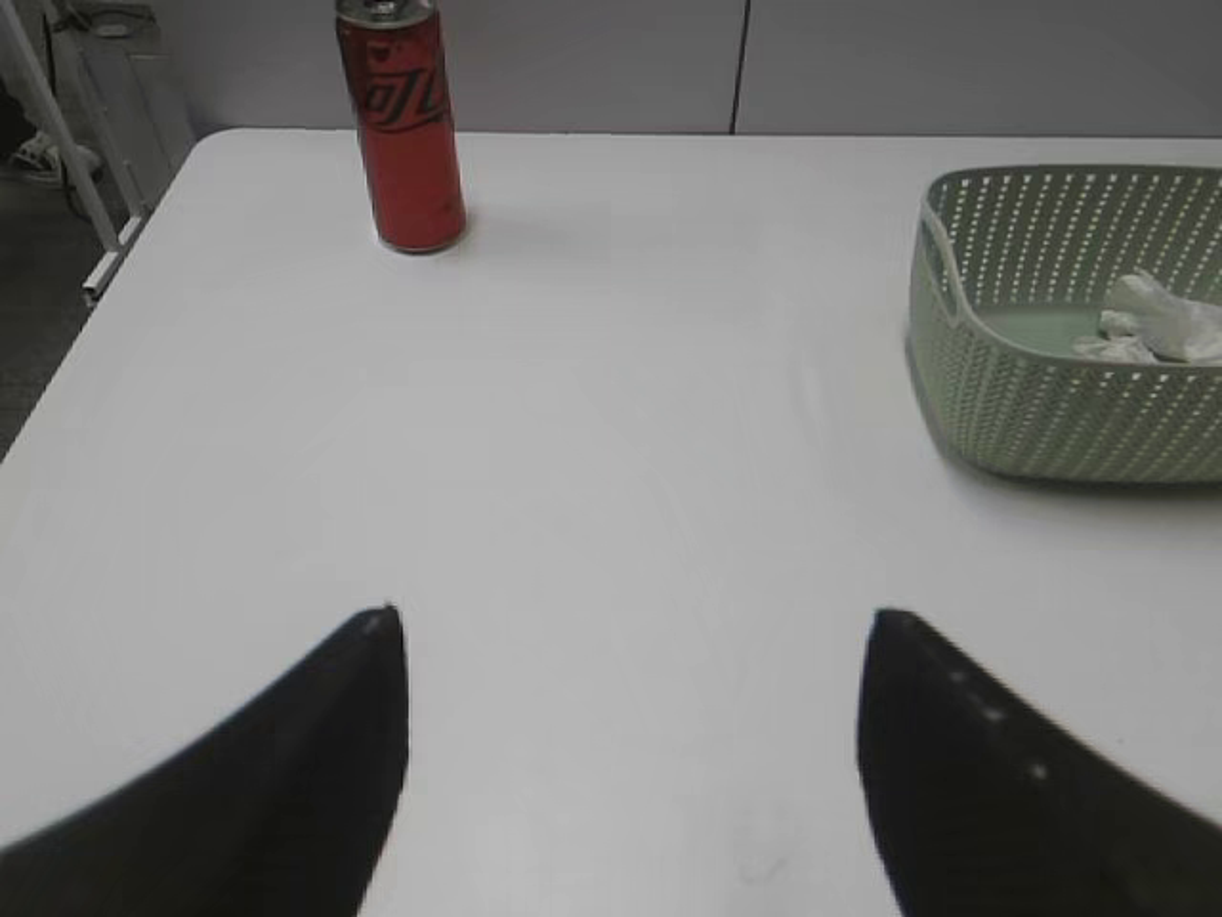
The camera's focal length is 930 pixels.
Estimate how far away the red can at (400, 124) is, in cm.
50.9
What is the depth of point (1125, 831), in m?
0.072
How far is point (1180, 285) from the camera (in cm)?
51.5
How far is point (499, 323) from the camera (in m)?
0.534
